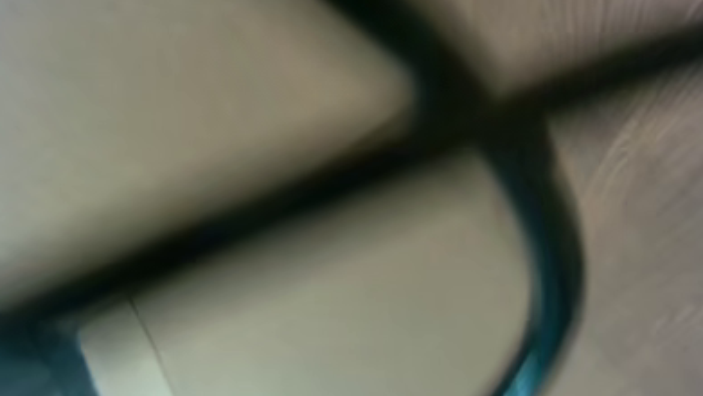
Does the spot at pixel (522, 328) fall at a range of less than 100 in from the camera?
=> Yes.
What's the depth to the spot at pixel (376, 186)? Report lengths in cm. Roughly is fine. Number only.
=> 115
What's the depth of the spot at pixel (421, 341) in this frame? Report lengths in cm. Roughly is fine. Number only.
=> 102
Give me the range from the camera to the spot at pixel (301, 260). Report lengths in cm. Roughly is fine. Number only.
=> 112
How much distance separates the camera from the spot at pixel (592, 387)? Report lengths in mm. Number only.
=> 951
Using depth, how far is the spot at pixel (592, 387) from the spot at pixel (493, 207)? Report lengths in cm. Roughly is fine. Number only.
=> 33
